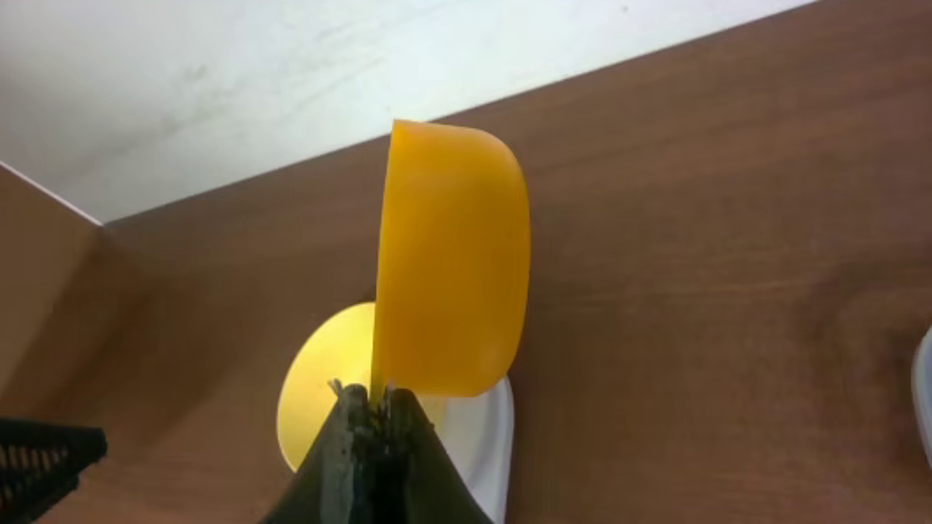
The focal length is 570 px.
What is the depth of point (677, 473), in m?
0.307
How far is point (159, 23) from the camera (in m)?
0.617
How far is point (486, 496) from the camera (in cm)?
33.6
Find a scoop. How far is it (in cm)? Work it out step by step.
Position in the image: (454, 240)
Opposite edges: (445, 394), (462, 129)
Span in the image = √((462 − 445)² + (394 − 129)²) = 266 px
Physical span ≈ 5.8 cm
Depth = focal length × physical span / span in the image = 570 × 5.8 / 266 = 12.4 cm
